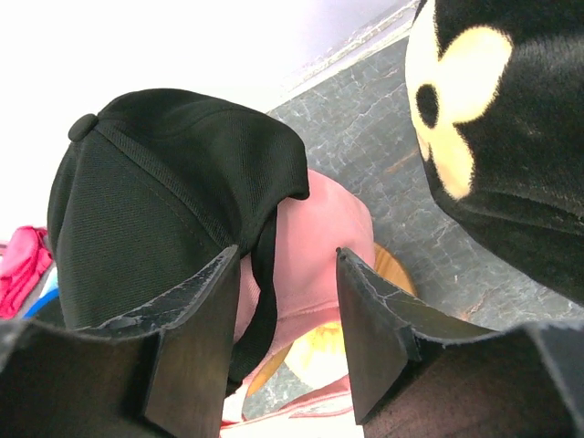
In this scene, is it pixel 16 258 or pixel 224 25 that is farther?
pixel 16 258

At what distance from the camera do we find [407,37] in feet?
1.399

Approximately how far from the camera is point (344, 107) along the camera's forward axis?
0.445 metres

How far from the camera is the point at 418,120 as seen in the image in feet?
0.739

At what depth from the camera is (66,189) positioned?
167mm

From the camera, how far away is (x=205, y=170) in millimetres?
166

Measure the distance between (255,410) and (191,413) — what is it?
1.149 ft

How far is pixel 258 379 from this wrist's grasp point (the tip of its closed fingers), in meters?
0.055

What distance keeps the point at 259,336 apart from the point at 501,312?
24.6 centimetres

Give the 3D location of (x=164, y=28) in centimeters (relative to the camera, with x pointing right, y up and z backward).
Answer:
(-14.0, 21.1, -39.0)

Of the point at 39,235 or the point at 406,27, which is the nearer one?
the point at 406,27

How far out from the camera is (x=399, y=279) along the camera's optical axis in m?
0.329

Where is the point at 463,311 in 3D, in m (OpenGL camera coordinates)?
(0.152, -0.081, -0.313)

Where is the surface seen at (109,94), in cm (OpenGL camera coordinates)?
(-23.7, 16.3, -45.8)

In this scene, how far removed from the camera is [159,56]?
42.0 centimetres

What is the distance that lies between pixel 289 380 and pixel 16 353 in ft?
1.241

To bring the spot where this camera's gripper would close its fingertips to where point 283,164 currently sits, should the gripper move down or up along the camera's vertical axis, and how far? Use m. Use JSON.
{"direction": "up", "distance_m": 0.043}

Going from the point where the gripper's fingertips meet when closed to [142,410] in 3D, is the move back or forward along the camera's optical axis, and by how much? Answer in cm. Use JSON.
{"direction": "back", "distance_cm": 9.1}

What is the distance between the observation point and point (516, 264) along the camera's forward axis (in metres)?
0.235

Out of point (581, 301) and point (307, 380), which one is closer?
point (581, 301)

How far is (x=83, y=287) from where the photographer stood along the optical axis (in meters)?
0.145

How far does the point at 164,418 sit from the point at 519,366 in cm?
6.1

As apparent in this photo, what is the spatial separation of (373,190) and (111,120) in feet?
0.935

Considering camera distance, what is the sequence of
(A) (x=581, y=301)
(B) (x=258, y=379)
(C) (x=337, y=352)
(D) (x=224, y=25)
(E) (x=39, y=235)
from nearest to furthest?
(B) (x=258, y=379) → (A) (x=581, y=301) → (C) (x=337, y=352) → (D) (x=224, y=25) → (E) (x=39, y=235)

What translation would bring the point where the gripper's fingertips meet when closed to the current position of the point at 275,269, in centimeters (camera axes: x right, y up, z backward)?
(-0.5, -0.5, -0.6)

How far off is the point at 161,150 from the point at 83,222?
0.046 meters

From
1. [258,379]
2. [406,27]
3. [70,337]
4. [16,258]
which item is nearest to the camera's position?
[70,337]
